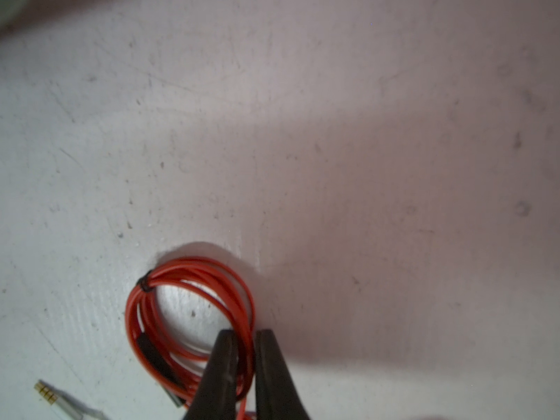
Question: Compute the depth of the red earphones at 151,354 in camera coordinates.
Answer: approximately 97 mm

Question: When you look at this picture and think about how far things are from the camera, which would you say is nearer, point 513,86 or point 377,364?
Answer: point 513,86

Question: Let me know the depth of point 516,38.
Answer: approximately 81 mm

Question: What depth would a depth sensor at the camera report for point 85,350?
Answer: approximately 107 mm

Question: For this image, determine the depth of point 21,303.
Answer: approximately 102 mm

